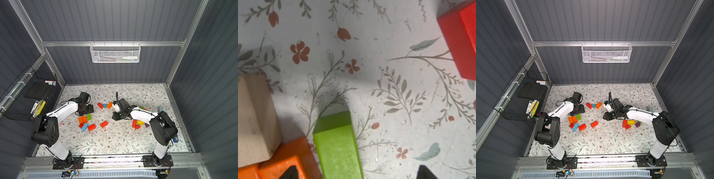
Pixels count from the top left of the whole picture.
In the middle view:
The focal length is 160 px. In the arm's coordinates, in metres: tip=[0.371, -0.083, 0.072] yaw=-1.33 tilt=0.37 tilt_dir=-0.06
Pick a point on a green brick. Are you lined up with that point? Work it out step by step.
Green brick: at (338, 157)
Going straight down, the gripper lands at: (352, 149)
Gap right in the picture ≈ -0.011 m
Gap up in the picture ≈ -0.006 m
Picture right, in the arm's axes = (cos(yaw), sin(yaw)) = (cos(-1.33), sin(-1.33)) = (0.238, -0.971)
Picture up, in the arm's axes = (-sin(yaw), cos(yaw)) = (0.971, 0.238)
Move = gap right × picture right + gap up × picture up = -0.011 × (0.238, -0.971) + (-0.006) × (0.971, 0.238) = (-0.008, 0.009) m
New position = tip + move = (0.371, -0.083) + (-0.008, 0.009) = (0.363, -0.074) m
Distance to move = √((-0.008)² + 0.009²) = 0.012 m
Lined up (within 0.02 m)? 0.012 < 0.02, so yes
